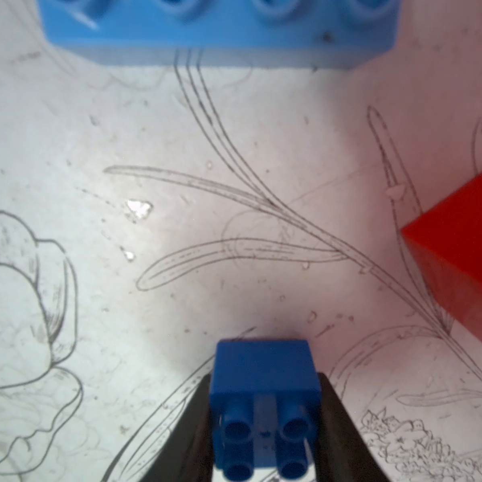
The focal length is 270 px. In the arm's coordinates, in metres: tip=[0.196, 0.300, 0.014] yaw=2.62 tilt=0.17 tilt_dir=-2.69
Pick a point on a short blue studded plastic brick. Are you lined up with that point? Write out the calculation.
Short blue studded plastic brick: at (264, 371)
Spot straight below the gripper: (265, 391)
Gap right in the image ≈ -0.001 m
Gap up in the image ≈ 0.016 m
Image right, in the arm's axes = (cos(yaw), sin(yaw)) = (cos(2.62), sin(2.62)) = (-0.867, 0.498)
Image up, in the arm's axes = (-sin(yaw), cos(yaw)) = (-0.498, -0.867)
Move = gap right × image right + gap up × image up = -0.001 × (-0.867, 0.498) + 0.016 × (-0.498, -0.867) = (-0.007, -0.014) m
Target = tip + move = (0.196, 0.300) + (-0.007, -0.014) = (0.189, 0.286) m
Distance to move = √((-0.007)² + (-0.014)²) = 0.016 m
Lined up (within 0.02 m)? 0.016 < 0.02, so yes
